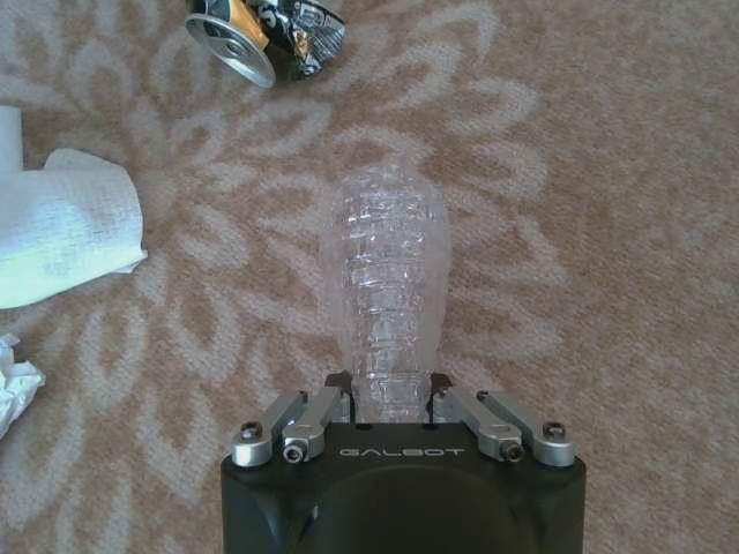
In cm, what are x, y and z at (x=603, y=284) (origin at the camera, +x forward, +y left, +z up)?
(22.3, -12.0, -0.2)

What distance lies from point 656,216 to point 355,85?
18.3 cm

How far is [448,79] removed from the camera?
266 millimetres

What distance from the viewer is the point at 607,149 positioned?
0.243 meters

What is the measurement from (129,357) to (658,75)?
331 millimetres

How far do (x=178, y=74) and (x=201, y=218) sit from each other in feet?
0.339

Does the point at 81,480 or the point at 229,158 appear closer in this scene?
the point at 81,480

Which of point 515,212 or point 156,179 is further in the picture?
point 156,179

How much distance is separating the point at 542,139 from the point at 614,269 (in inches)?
3.21

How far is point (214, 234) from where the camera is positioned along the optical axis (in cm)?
25.2

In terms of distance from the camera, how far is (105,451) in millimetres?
220

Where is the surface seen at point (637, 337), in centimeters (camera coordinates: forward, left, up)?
(21.6, -13.3, -2.8)

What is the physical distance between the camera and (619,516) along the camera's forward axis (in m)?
0.196

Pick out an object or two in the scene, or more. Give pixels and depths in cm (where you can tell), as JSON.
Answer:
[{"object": "clear crushed plastic bottle", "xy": [386, 287]}, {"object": "flattened can", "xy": [268, 32], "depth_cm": 23.6}]

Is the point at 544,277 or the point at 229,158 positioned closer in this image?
the point at 544,277

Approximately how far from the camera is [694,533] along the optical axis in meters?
0.191

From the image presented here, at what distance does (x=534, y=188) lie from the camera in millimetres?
242

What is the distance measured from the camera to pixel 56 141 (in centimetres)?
27.9
